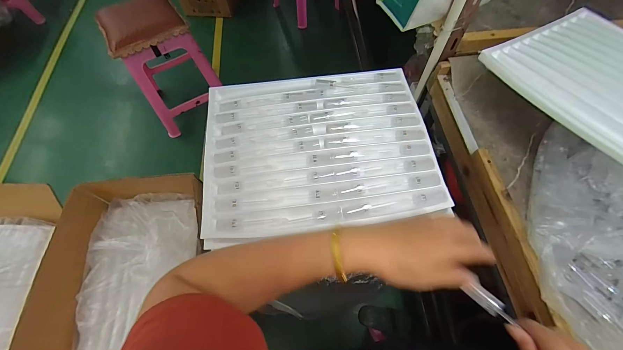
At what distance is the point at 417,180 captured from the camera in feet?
1.447

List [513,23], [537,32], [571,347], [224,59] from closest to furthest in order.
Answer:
[571,347], [537,32], [513,23], [224,59]

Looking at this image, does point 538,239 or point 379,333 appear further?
point 379,333

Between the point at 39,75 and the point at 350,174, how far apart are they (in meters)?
2.032

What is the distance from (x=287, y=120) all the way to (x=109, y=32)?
3.139ft

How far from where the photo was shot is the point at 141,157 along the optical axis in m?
1.336

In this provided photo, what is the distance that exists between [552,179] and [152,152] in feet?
4.907

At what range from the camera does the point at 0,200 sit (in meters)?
0.887

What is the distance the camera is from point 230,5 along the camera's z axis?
1.668 metres

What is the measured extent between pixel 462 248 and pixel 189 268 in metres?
0.285

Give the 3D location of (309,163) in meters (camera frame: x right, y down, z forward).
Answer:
(-0.003, -0.019, 0.448)

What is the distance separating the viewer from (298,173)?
44.6cm

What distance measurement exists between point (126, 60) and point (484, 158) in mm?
1176

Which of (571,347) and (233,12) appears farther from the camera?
(233,12)

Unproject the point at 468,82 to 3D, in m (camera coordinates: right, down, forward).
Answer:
(0.345, -0.204, 0.595)

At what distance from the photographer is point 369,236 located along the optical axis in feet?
0.891

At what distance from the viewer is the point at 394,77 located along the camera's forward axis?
0.544 m

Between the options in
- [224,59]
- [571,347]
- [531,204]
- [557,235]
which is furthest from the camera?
[224,59]

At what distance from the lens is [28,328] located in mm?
577

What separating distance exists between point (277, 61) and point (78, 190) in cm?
123.2

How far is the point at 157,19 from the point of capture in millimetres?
1001

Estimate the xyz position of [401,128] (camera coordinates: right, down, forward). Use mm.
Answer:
(160, -83, 482)

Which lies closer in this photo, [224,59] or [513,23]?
[513,23]
